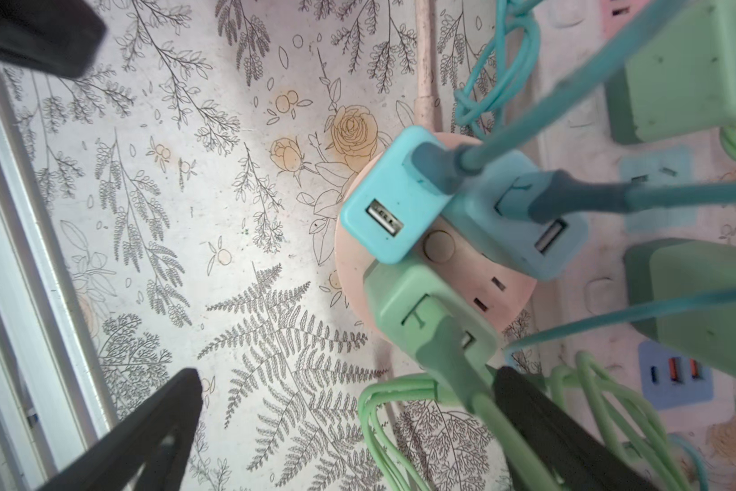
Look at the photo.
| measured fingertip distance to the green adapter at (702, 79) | 15.1 centimetres |
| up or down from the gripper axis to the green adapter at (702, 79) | up |
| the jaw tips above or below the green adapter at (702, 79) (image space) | below |
